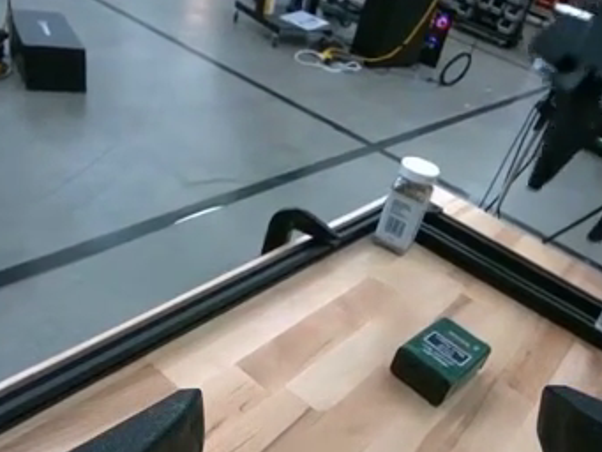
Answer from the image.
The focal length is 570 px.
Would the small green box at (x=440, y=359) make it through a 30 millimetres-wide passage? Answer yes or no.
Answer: No
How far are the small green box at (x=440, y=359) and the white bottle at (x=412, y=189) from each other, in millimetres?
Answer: 230
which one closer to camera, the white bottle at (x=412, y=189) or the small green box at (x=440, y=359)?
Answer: small green box
